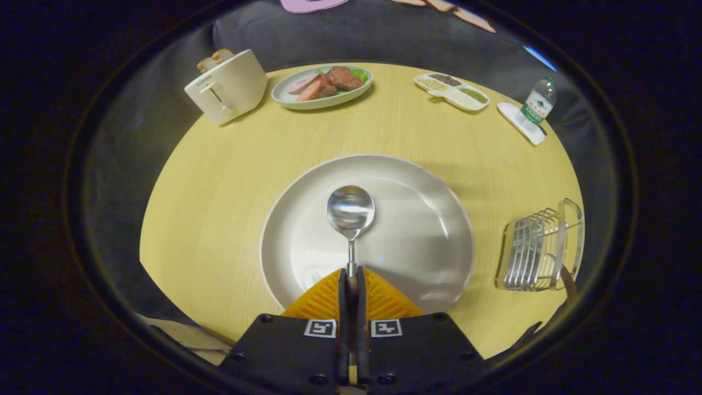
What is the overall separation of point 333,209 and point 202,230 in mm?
235

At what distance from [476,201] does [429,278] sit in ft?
0.435

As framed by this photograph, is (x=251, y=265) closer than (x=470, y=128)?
Yes

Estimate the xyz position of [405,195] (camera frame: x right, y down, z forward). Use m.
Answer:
(0.056, -0.012, 0.194)

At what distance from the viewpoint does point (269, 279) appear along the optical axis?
15.1 centimetres

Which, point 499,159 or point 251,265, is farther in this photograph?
point 499,159

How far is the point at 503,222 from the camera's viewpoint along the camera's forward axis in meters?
0.183

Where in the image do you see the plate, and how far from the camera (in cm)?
[417, 241], 17.4 cm

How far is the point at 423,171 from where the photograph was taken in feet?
0.593

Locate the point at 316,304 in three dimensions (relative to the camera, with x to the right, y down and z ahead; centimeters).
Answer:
(-2.3, 6.7, 8.9)

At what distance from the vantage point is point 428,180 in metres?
0.183

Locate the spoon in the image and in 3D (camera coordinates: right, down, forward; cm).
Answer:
(351, 214), at (-0.3, 1.1, 17.5)

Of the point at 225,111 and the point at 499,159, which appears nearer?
the point at 499,159

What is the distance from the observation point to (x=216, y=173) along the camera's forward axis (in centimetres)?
24.8

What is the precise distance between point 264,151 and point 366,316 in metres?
0.282

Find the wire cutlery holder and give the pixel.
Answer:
[535,252]

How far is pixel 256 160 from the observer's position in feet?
0.806

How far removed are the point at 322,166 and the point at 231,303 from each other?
0.248m

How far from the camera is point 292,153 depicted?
0.795 feet

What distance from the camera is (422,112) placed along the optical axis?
0.840 feet
